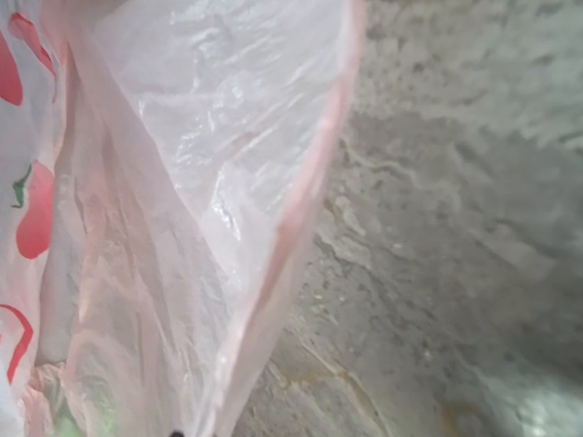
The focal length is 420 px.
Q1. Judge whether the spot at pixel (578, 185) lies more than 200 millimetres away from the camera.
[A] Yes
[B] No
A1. B

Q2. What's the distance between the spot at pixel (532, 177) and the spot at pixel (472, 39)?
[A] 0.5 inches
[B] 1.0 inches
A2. B

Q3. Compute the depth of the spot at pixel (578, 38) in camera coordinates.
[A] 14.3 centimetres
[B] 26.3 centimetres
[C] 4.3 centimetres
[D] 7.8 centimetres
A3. D

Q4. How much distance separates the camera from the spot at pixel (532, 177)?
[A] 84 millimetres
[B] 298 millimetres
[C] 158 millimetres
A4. A

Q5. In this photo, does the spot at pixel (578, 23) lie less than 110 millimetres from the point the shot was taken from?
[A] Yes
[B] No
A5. A

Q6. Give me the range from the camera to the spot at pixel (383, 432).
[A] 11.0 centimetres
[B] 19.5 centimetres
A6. A

